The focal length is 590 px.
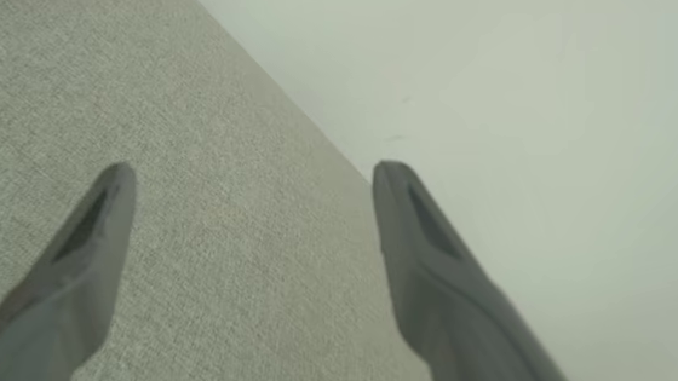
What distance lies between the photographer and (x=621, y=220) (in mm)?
761

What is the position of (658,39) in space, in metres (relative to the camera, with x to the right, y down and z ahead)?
(0.322, -0.155, 0.635)

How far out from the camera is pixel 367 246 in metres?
0.42

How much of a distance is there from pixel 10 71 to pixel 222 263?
0.410 ft

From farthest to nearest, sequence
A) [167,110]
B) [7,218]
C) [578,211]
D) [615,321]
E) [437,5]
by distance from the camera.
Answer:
[615,321] → [578,211] → [437,5] → [167,110] → [7,218]

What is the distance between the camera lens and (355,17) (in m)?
0.61

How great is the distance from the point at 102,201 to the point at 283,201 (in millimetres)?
256

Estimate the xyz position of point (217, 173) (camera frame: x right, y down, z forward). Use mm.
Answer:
(-65, -9, 307)

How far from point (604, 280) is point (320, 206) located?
1.822ft

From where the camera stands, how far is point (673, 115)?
68.3 centimetres

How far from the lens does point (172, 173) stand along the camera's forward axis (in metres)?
0.27

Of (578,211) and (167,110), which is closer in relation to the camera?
(167,110)

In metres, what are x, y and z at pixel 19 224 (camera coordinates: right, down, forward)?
(-0.111, 0.012, 0.190)

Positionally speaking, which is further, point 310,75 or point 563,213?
point 563,213

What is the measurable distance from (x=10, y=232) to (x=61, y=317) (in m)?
0.14

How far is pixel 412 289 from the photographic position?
0.288 feet

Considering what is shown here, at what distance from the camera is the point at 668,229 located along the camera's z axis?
2.523 ft

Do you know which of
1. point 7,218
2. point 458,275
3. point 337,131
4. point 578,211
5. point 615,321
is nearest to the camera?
point 458,275

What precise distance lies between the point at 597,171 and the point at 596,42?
15.8 centimetres

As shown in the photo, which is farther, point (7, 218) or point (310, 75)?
point (310, 75)

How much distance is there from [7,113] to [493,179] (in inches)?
23.60

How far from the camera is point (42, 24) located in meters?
0.25

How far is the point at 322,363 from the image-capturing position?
297mm
